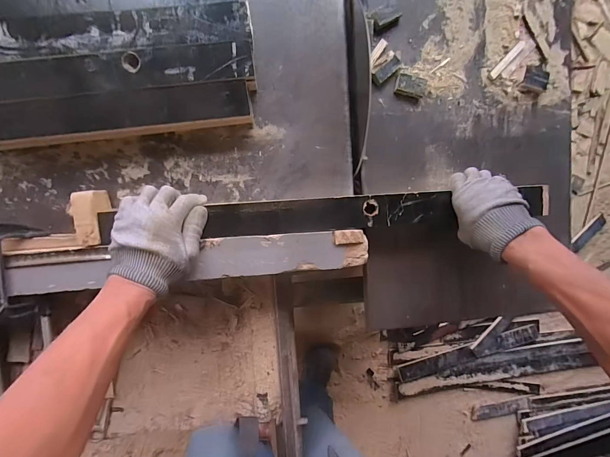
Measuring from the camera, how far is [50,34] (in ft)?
1.344

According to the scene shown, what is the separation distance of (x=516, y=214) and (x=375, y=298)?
247 millimetres

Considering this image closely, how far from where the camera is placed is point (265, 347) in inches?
22.98

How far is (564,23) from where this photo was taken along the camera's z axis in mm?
553

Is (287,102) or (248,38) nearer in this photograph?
(248,38)

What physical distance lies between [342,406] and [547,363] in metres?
0.979

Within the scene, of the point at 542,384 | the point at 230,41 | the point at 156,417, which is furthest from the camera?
the point at 542,384

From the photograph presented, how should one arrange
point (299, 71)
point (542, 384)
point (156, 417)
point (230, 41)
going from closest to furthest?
point (230, 41)
point (299, 71)
point (156, 417)
point (542, 384)

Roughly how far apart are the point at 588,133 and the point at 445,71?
1.365 m

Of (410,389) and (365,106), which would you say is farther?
(410,389)

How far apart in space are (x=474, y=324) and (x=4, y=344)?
151.8 centimetres

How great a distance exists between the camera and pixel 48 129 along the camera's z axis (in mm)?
429

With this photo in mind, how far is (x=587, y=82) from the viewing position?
136.7cm

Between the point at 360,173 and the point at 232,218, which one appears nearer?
the point at 232,218

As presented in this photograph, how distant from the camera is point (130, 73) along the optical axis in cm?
42.1

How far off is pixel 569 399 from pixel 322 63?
6.187 feet

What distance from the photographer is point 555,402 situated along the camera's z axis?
1.512 metres

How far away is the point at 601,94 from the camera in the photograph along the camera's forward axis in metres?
1.383

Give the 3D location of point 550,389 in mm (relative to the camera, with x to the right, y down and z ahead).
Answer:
(1166, 767, 1517)

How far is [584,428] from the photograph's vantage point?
57.37 inches

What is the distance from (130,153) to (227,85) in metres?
0.183

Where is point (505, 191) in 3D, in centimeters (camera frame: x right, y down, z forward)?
(28.1, -5.2, 44.6)

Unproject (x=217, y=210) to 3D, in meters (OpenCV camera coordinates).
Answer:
(-0.123, -0.026, 0.450)
